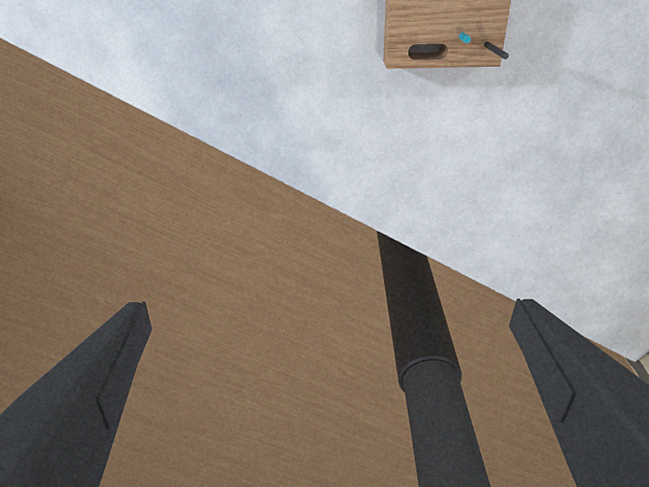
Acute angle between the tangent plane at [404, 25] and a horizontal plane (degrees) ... 0
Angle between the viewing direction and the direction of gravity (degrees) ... 32
